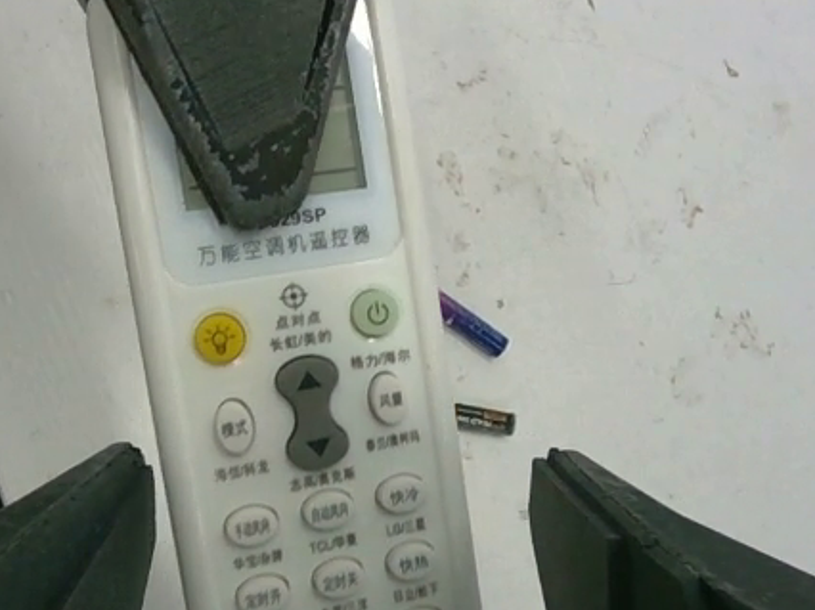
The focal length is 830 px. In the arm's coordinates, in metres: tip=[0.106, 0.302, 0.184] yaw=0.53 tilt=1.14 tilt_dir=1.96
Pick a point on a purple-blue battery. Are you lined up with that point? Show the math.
Purple-blue battery: at (462, 320)
Going straight down, the gripper lands at: (340, 458)
Error right in the image ~ 0.104 m
Error up in the image ~ 0.085 m
Image right, in the arm's axes = (cos(yaw), sin(yaw)) = (cos(0.53), sin(0.53)) = (0.863, 0.506)
Image up, in the arm's axes = (-sin(yaw), cos(yaw)) = (-0.506, 0.863)
Move = error right * image right + error up * image up = 0.104 * (0.863, 0.506) + 0.085 * (-0.506, 0.863) = (0.047, 0.126) m
New position = tip + move = (0.106, 0.302) + (0.047, 0.126) = (0.153, 0.428) m
Distance to move = sqrt(0.047**2 + 0.126**2) = 0.134 m
Lined up (within 0.02 m)? 0.134 >= 0.02, so no
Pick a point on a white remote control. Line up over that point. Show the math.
White remote control: at (287, 310)
Going straight down, the gripper lands at: (340, 458)
Error right in the image ~ -0.015 m
Error up in the image ~ 0.019 m
Image right, in the arm's axes = (cos(yaw), sin(yaw)) = (cos(0.53), sin(0.53)) = (0.863, 0.506)
Image up, in the arm's axes = (-sin(yaw), cos(yaw)) = (-0.506, 0.863)
Move = error right * image right + error up * image up = -0.015 * (0.863, 0.506) + 0.019 * (-0.506, 0.863) = (-0.023, 0.009) m
New position = tip + move = (0.106, 0.302) + (-0.023, 0.009) = (0.083, 0.311) m
Distance to move = sqrt((-0.023)**2 + 0.009**2) = 0.025 m
Lined up to begin with (within 0.02 m)? 0.025 >= 0.02, so no
